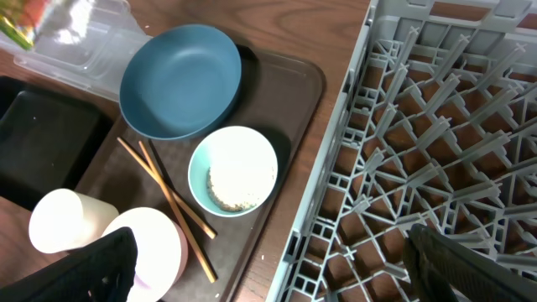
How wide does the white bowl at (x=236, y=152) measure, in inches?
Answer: I'd estimate 4.8 inches.
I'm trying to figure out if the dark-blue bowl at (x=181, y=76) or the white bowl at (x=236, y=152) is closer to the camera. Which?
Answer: The white bowl, I think.
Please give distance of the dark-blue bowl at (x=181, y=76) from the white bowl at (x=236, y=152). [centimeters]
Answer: Straight line: 18.5 centimeters.
